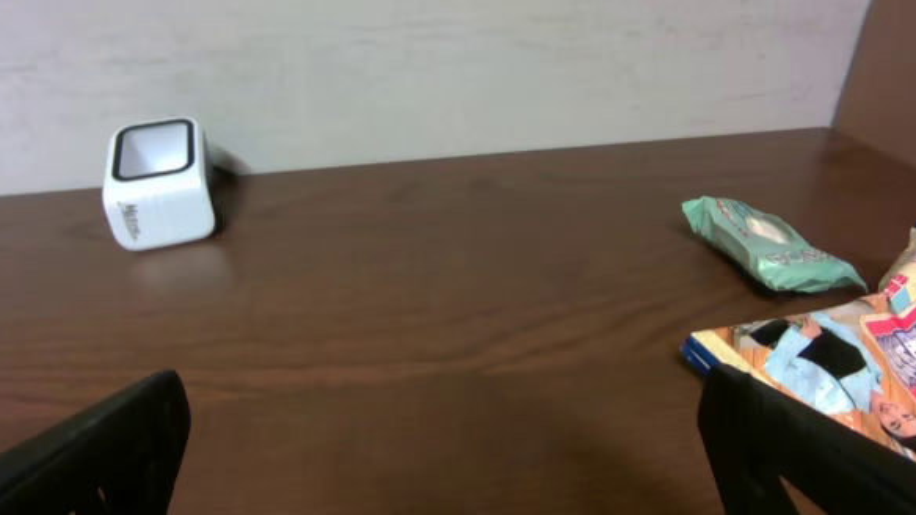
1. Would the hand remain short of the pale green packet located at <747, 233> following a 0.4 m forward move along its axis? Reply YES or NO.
NO
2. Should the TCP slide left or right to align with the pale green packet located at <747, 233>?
right
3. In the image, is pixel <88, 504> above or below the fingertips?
below
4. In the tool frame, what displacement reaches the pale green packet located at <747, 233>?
right: 0.241 m, down: 0.094 m and forward: 0.286 m
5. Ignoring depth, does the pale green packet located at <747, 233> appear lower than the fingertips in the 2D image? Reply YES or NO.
NO
